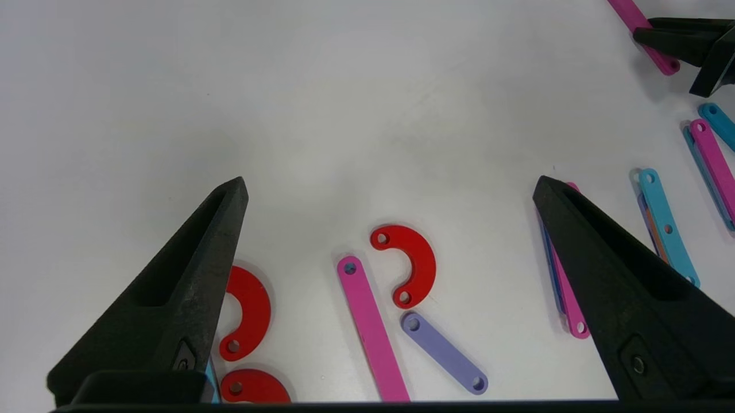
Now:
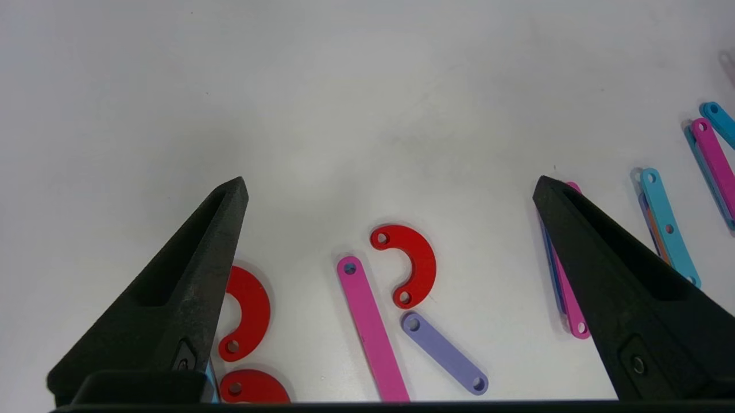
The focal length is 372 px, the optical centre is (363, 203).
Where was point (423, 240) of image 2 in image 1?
[423, 240]
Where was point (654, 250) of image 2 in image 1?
[654, 250]
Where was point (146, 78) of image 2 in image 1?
[147, 79]
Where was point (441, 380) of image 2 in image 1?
[441, 380]
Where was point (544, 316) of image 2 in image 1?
[544, 316]
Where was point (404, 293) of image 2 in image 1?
[404, 293]
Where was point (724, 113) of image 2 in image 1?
[723, 114]
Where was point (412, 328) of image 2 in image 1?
[412, 328]
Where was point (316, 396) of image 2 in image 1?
[316, 395]
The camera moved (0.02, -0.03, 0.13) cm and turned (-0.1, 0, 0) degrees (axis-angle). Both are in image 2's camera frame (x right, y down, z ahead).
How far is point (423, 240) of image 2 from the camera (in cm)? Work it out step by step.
In image 1: (423, 240)
Lens distortion: small
Corrected for the turn = (423, 240) rotated by (0.1, 0, 0) degrees = (423, 239)
Shift in y = 239 - 240 = -1 px, too small to triangulate
Estimated depth ≈ 30.6 cm
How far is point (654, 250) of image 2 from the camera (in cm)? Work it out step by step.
In image 1: (654, 250)
Lens distortion: small
Corrected for the turn = (654, 250) rotated by (0.1, 0, 0) degrees = (654, 249)
Shift in y = 249 - 250 = -1 px, too small to triangulate
Estimated depth ≈ 35.0 cm
